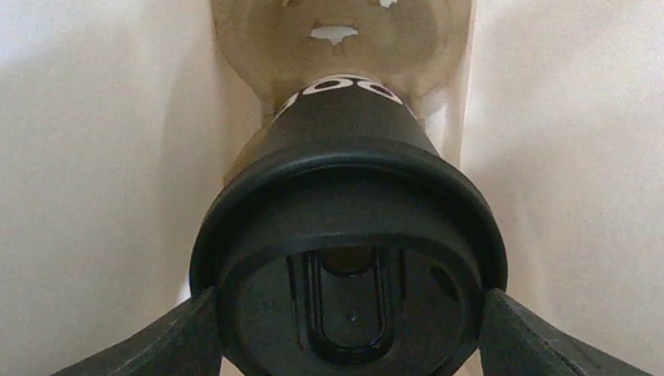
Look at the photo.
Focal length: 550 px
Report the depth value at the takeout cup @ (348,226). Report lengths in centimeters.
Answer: 12 cm
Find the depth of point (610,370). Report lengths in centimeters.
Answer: 8 cm
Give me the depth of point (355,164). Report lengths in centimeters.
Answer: 14 cm
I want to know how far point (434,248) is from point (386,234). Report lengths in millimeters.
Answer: 13 mm
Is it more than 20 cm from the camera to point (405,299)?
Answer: No
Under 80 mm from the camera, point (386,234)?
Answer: No
